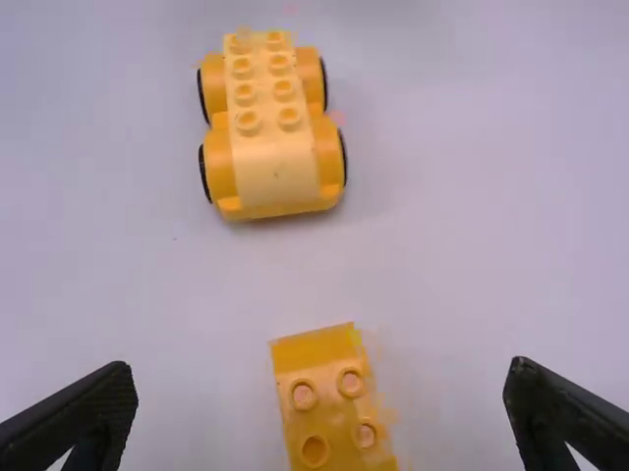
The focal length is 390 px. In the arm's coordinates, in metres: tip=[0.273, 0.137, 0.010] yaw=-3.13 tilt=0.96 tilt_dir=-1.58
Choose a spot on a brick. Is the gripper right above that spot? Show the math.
Brick: at (332, 396)
Spot straight below the gripper: (316, 393)
Offset right in the image ≈ 0.005 m
Offset up in the image ≈ -0.001 m
Image right, in the arm's axes = (cos(yaw), sin(yaw)) = (cos(-3.13), sin(-3.13)) = (-1.000, -0.012)
Image up, in the arm's axes = (-sin(yaw), cos(yaw)) = (0.012, -1.000)
Move = offset right × image right + offset up × image up = 0.005 × (-1.000, -0.012) + (-0.001) × (0.012, -1.000) = (-0.005, 0.001) m
Target = tip + move = (0.273, 0.137) + (-0.005, 0.001) = (0.268, 0.138) m
Length of the move = √((-0.005)² + 0.001²) = 0.005 m
Lined up (within 0.02 m)? 0.005 < 0.02, so yes
